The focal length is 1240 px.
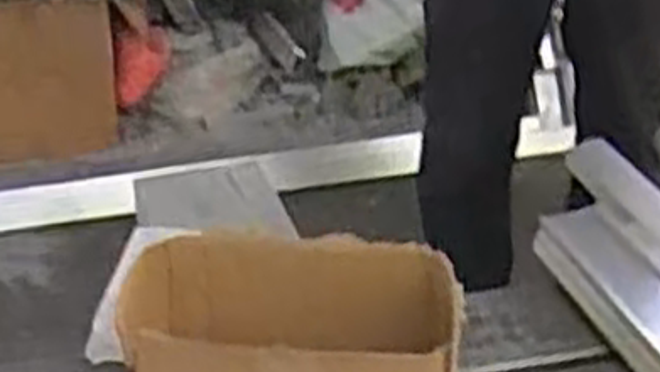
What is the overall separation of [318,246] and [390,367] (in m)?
0.147

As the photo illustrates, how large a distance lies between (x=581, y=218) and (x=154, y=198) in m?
0.457

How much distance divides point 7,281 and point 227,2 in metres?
0.855

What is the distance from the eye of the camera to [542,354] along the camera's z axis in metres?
1.222

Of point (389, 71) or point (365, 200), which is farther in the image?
point (389, 71)

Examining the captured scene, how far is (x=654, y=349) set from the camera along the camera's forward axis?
3.908 feet

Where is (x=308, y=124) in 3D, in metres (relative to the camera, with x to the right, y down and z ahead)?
(-0.052, -0.145, 2.938)

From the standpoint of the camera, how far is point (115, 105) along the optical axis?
276.1 centimetres

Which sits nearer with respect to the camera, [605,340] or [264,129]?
[605,340]

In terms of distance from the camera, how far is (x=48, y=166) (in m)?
2.462

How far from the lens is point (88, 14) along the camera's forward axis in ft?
8.483

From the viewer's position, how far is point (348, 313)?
3.397 ft

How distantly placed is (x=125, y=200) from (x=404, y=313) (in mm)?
1435

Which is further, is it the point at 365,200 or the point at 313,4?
the point at 313,4

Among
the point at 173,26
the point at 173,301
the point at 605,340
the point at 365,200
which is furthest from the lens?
the point at 173,26

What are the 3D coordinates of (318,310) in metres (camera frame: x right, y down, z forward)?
(-0.010, 0.103, 1.037)

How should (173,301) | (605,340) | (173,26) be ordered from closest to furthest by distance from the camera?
(173,301)
(605,340)
(173,26)

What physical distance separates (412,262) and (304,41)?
1.913 metres

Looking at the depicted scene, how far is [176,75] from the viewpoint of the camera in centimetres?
282.4

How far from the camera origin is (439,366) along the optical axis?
35.22 inches

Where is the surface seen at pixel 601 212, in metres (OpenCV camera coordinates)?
(0.284, 0.027, 1.339)

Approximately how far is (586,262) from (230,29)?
1648 mm

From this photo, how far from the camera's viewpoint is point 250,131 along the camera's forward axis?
2915 millimetres
